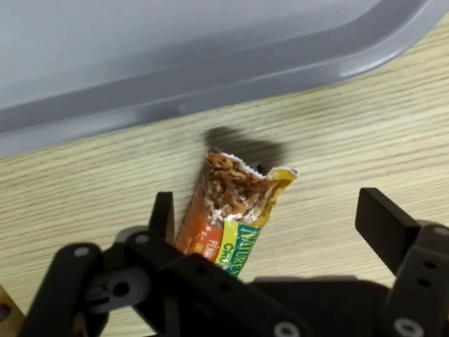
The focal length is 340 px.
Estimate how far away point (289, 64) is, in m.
0.15
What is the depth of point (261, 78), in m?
0.15
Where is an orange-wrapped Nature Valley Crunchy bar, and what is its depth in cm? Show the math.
Location: (236, 193)
Edge pixels: (195, 191), (265, 223)
Apparent span = √((265 − 195)² + (223 − 191)²) = 77 px
True span ≈ 4.1 cm
Depth = focal length × true span ÷ apparent span = 340 × 4.1 ÷ 77 = 18.1 cm
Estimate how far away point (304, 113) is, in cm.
17.9
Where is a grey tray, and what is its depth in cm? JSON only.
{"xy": [35, 74], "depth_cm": 16.6}
